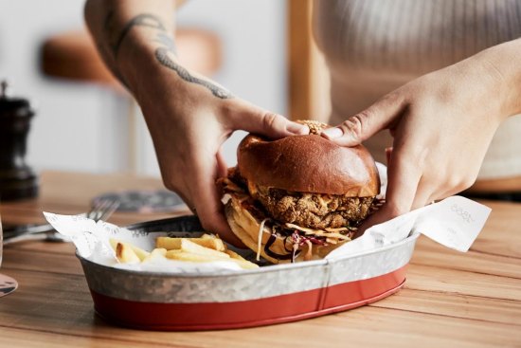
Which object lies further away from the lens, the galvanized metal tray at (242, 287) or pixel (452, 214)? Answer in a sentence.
Out of the galvanized metal tray at (242, 287) and pixel (452, 214), the one further from the camera is pixel (452, 214).
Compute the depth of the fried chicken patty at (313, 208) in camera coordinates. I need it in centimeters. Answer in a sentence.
The camera is separated from the fried chicken patty at (313, 208) by 103.8 centimeters.
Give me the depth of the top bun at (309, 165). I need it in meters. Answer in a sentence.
The top bun at (309, 165) is at a depth of 1.029 meters.
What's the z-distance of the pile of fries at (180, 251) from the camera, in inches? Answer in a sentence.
The z-distance from the camera to the pile of fries at (180, 251) is 39.1 inches.
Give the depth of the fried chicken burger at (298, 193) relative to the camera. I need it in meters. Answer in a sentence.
Along the camera's viewing axis, the fried chicken burger at (298, 193) is 1.041 meters out.
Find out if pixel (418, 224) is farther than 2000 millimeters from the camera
Nope.
